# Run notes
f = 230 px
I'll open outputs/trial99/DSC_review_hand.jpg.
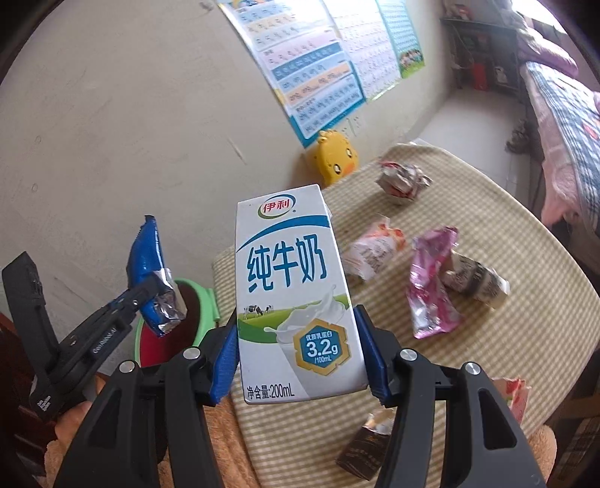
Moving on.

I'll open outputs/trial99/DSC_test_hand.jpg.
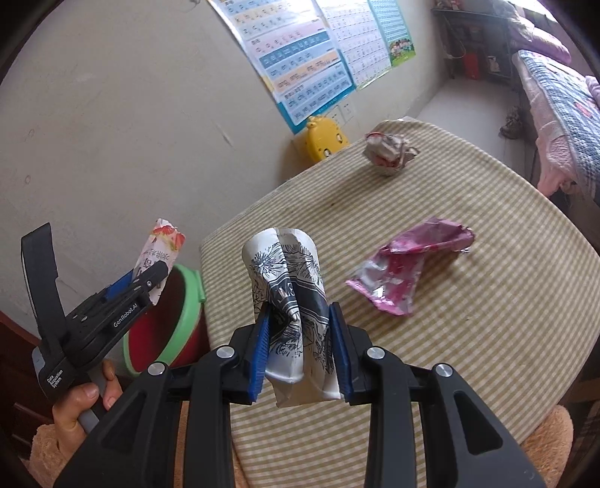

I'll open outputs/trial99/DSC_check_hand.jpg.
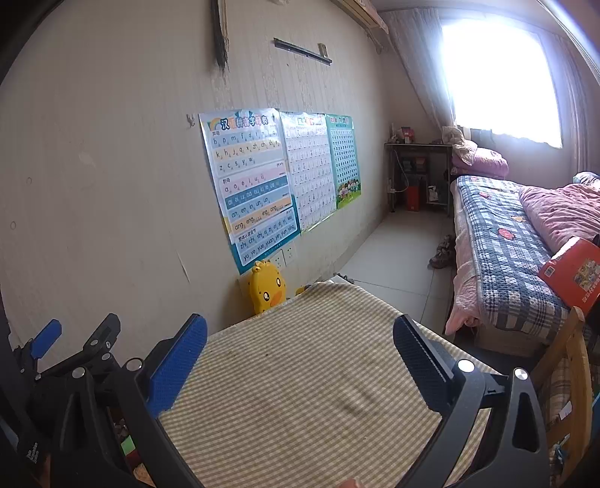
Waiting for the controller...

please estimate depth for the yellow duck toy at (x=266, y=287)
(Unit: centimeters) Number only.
84.7
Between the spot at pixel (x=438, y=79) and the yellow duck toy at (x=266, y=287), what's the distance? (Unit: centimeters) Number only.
255.1
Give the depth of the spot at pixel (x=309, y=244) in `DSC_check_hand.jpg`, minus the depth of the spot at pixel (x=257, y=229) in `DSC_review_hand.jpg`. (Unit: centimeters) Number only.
105.8
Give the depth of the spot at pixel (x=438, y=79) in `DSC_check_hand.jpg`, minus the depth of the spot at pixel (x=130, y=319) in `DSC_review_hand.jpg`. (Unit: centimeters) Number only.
139.2
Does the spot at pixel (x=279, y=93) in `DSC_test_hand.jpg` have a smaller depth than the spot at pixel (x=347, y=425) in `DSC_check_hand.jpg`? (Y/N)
N.
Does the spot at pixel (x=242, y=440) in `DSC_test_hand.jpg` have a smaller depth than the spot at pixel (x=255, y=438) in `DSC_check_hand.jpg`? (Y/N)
Y.
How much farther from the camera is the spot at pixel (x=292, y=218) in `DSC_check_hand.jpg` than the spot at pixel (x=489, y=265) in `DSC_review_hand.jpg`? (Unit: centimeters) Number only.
81.2
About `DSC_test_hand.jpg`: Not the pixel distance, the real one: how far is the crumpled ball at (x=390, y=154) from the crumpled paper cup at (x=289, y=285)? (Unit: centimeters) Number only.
27.4
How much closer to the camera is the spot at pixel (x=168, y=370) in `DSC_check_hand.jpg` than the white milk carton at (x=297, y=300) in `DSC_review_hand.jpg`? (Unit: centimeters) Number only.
3.0
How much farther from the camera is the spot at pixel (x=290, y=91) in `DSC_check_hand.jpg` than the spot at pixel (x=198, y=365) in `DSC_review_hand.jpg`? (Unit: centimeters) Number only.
80.6
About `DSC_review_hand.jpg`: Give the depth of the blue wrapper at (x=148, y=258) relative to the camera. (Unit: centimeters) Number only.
19.2
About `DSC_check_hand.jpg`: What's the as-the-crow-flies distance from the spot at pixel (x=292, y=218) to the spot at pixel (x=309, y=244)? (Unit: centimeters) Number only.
19.9
